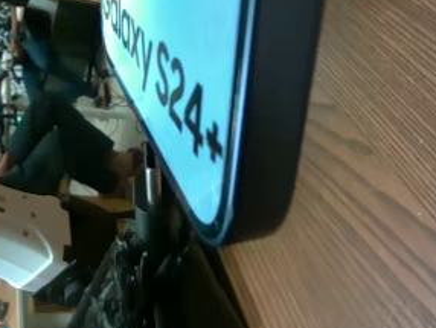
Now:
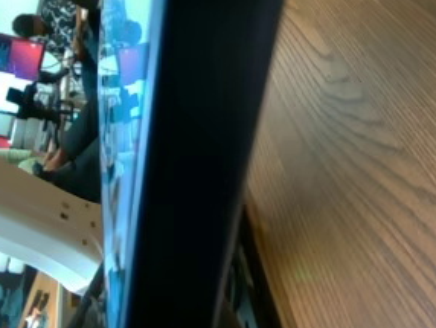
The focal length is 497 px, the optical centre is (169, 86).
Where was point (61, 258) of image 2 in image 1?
[3, 254]
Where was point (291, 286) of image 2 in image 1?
[241, 254]
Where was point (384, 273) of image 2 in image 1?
[326, 228]
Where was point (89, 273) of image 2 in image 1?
[35, 266]
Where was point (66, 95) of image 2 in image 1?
[8, 98]
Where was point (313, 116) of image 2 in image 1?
hidden
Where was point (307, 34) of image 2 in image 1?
hidden
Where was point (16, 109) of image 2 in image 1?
out of view
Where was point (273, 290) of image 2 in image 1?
[225, 261]
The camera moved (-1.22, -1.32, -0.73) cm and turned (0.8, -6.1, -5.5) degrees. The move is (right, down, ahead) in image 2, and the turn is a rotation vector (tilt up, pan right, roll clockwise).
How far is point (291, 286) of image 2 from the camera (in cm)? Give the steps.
Same point in image 1: (241, 254)
Lens distortion: small
Without the rotation = (241, 254) rotated by (-0.8, 6.1, 5.5) degrees = (279, 274)
Disparity in x = 279 - 291 = -12 px
Pixels from centre = 279 - 169 = 110 px
Depth = (focal length * move right - pixels from centre * move ahead) / disparity = (497 * (-1.22) - 110 * (-0.73)) / (-12) = (-606.34 - (-80.3)) / (-12) = -526.04 / (-12) = 43.8 cm
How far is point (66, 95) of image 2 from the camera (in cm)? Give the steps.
Same point in image 1: (8, 98)
Lens distortion: small
Without the rotation = (8, 98) rotated by (-0.8, 6.1, 5.5) degrees = (64, 92)
Disparity in y = 92 - 95 = -3 px, too small to triangulate
Depth: about 284.1 cm
